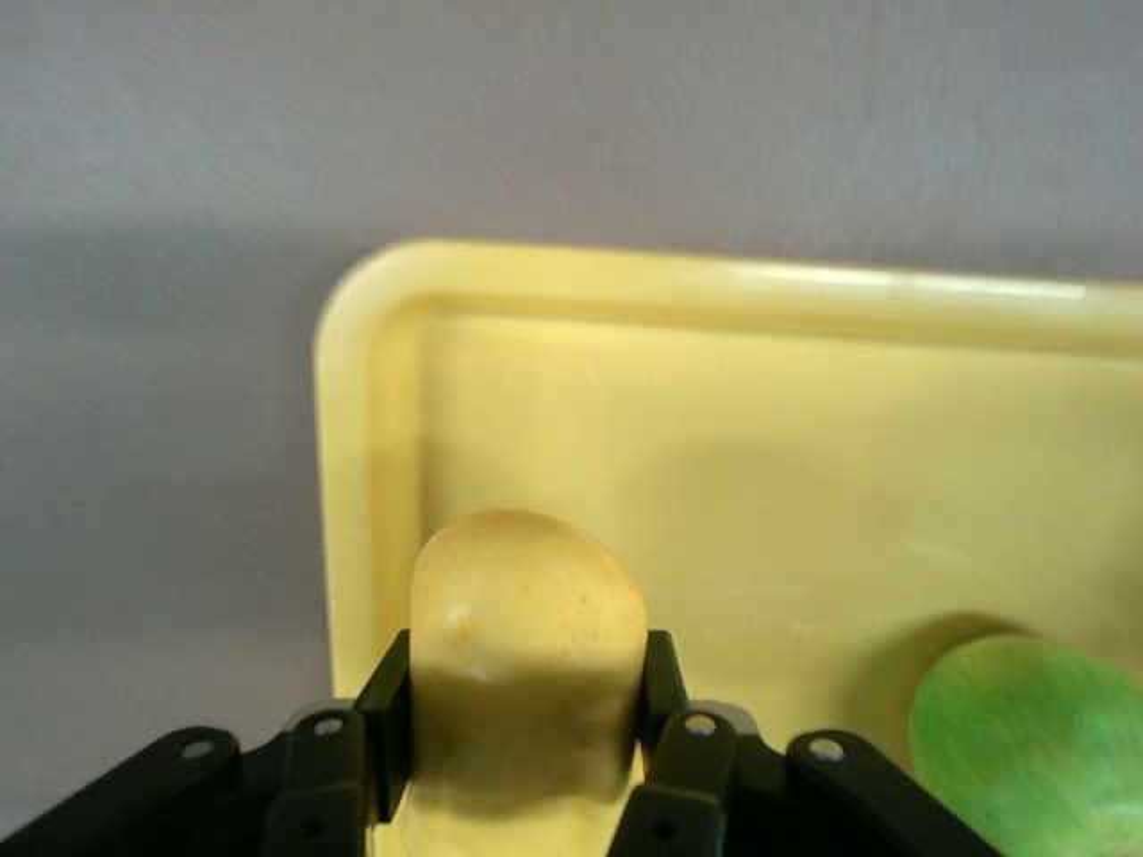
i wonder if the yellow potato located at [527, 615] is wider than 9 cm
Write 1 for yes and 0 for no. 0
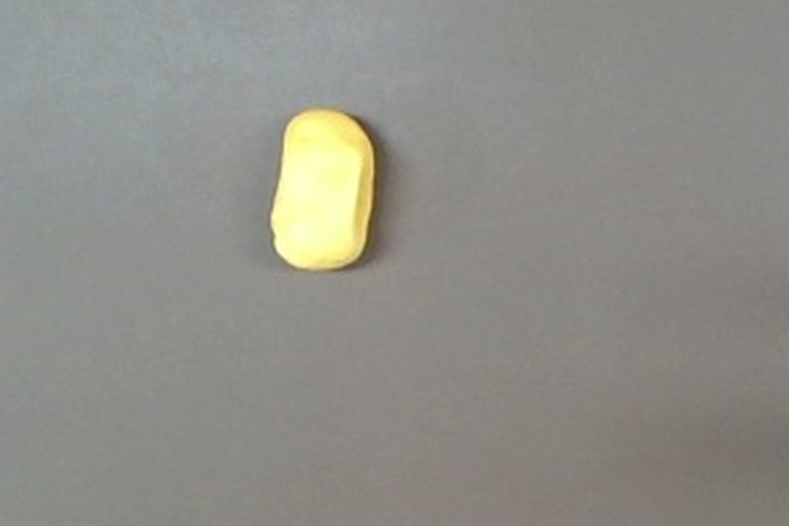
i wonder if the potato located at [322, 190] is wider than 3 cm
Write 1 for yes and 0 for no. 1
